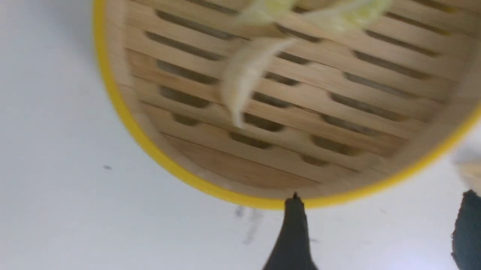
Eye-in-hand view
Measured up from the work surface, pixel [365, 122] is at 3.3 centimeters.
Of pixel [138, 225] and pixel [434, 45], pixel [434, 45] is higher.
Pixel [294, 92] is 3.3 centimeters above the work surface.
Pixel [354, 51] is 3.4 centimeters above the work surface.
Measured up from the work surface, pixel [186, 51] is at 3.2 centimeters.
